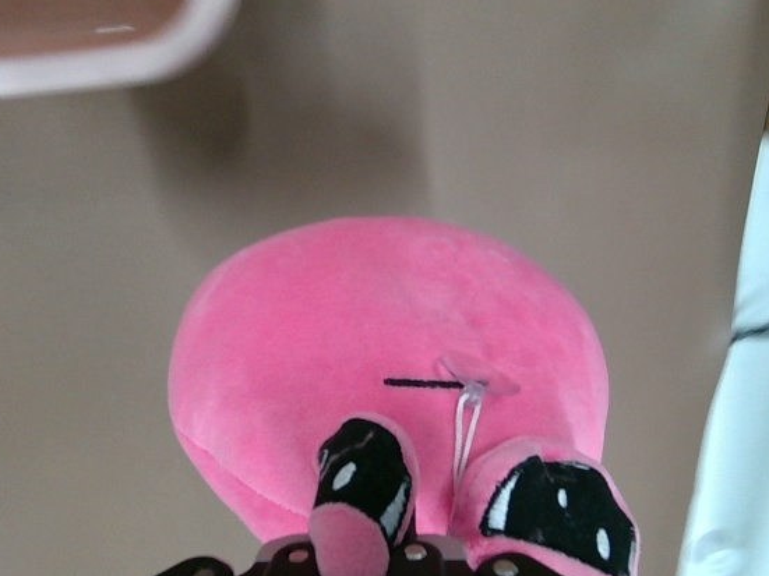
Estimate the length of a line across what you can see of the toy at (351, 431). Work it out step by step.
Physical span ≈ 14.3 cm
Edges: (183, 447), (606, 409)
Apparent span = sqrt((606 - 183)^2 + (447 - 409)^2) = 425 px
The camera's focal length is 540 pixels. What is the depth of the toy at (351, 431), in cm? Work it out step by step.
Depth = focal length * physical span / apparent span = 540 * 14.3 / 425 = 18.2 cm
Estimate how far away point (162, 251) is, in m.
0.43
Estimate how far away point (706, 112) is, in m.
0.47
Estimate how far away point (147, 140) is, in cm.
39.4
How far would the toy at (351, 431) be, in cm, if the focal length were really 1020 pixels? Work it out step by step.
Depth = focal length * physical span / apparent span = 1020 * 14.3 / 425 = 34.3 cm
